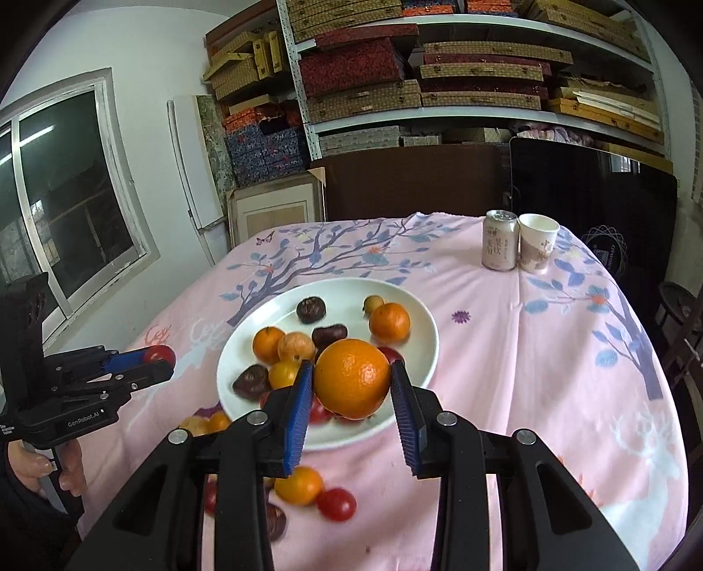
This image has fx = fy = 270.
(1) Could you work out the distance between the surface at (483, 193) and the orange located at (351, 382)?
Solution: About 117.1cm.
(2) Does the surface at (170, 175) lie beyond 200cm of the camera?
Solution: Nope.
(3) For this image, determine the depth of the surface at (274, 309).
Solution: About 38.0cm.
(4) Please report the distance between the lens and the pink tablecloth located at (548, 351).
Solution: About 24.8cm.
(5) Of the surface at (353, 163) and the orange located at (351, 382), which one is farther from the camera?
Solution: The surface at (353, 163).
